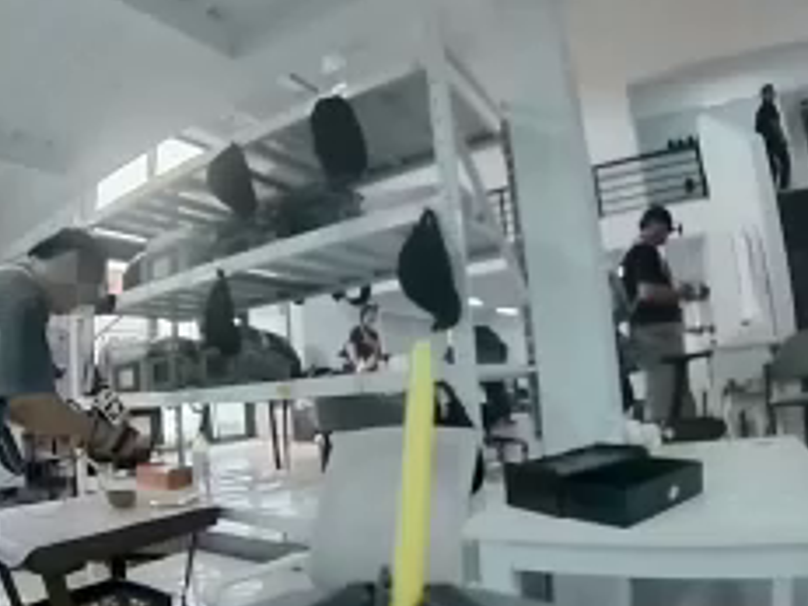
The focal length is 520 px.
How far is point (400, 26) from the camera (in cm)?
233.7
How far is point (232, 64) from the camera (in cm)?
261.7
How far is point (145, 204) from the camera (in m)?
2.048
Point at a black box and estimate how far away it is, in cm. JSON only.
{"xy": [617, 499], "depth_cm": 72.1}
